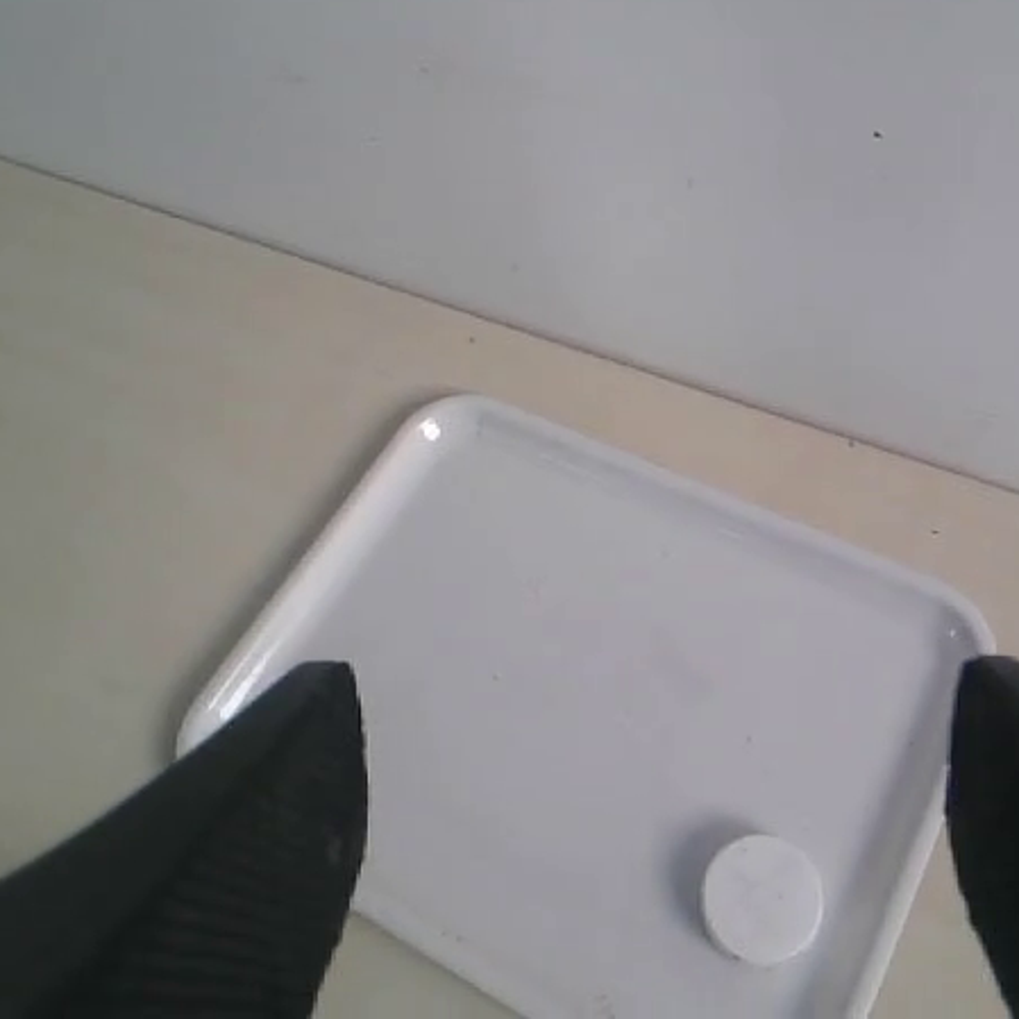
To approach the round white bottle cap at pixel 759,888, should a gripper at the image's centre head right or left in the picture?
right

If the image were mirrored left to right before planning, on which side, right or left, would the round white bottle cap at pixel 759,888 appear?
left

